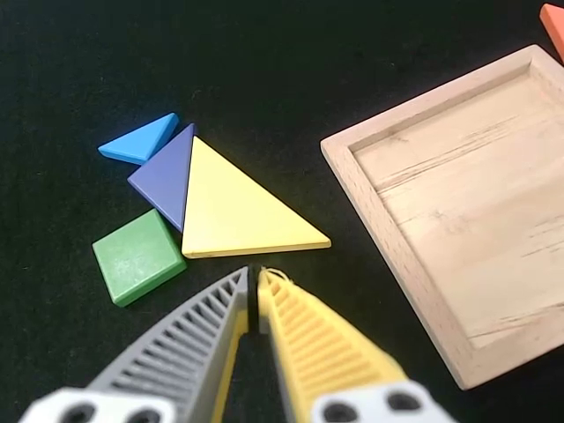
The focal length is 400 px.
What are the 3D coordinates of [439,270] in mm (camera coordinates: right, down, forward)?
(62, 23, 157)

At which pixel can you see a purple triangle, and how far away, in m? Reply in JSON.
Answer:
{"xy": [168, 174], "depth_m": 0.197}

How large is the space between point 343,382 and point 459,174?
122 millimetres

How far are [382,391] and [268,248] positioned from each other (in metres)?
0.10

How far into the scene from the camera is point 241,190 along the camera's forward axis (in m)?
0.18

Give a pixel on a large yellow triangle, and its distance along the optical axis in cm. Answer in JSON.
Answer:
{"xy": [233, 207], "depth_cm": 18.1}

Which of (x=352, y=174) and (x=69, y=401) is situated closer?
(x=69, y=401)

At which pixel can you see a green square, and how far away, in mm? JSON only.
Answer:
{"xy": [137, 256], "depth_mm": 179}

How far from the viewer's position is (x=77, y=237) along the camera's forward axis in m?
0.20

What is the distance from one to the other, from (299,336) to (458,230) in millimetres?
95

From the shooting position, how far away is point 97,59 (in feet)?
0.85

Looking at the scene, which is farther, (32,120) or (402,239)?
(32,120)

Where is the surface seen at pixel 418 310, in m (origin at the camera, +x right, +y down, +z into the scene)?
(0.052, 0.037, 0.151)

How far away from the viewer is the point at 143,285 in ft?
0.57

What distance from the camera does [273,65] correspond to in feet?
0.74

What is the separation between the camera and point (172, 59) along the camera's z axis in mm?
246

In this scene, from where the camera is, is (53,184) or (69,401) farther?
(53,184)

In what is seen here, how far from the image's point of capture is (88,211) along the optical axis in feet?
0.68

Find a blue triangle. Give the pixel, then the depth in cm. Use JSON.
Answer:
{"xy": [139, 142], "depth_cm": 21.0}

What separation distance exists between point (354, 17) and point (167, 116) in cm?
12.0

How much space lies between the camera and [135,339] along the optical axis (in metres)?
0.17
